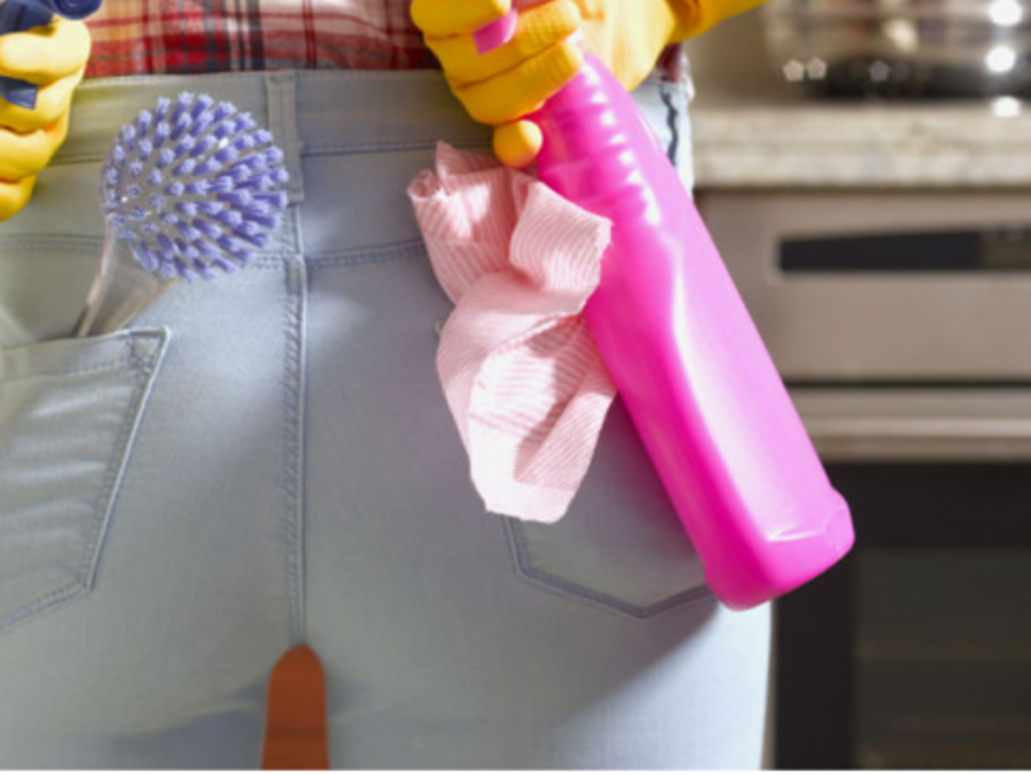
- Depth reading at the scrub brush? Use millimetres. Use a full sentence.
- Looking through the camera, the scrub brush is about 884 mm away.
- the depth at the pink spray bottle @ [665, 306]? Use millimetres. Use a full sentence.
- The range from the camera to the pink spray bottle @ [665, 306] is 885 mm.
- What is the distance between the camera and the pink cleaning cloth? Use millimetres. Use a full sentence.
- The pink cleaning cloth appears at a camera distance of 886 mm.
